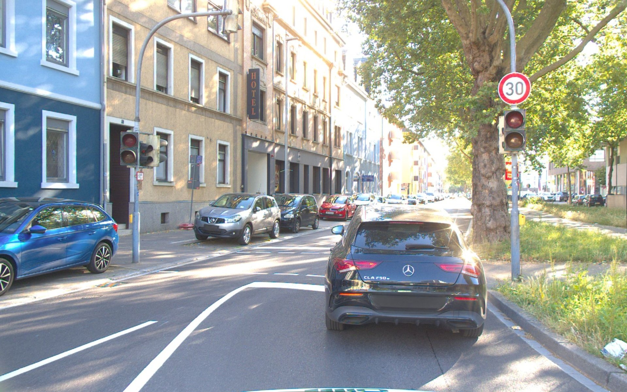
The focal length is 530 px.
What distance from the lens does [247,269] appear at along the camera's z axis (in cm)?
1152

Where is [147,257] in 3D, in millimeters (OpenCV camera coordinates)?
(-4358, 1572, 13405)

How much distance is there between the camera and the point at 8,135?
14.0 m

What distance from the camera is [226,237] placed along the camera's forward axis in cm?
1667

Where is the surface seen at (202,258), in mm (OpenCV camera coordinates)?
(-3064, 1666, 13966)

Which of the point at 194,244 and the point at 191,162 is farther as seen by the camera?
the point at 191,162

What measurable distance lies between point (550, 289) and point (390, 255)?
3749 mm

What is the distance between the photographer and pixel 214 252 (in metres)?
15.2

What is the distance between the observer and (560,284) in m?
6.39

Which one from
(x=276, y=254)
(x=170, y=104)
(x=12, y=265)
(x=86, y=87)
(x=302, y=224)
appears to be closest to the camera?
(x=12, y=265)

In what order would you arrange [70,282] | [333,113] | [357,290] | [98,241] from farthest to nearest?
[333,113] → [98,241] → [70,282] → [357,290]

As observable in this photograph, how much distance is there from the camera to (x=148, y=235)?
735 inches

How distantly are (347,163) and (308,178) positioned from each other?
12.3 metres

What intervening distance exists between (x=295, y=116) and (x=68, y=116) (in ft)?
67.9

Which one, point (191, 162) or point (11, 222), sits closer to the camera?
point (11, 222)

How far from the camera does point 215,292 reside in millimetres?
8682

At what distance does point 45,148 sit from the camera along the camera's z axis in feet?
49.6

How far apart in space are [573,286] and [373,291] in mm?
3852

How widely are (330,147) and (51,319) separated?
122 feet

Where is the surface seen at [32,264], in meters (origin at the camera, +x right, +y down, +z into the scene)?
(-5.06, 1.21, 9.32)

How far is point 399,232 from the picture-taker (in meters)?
5.51

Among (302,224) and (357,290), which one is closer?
(357,290)

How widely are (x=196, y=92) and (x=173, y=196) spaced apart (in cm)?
485
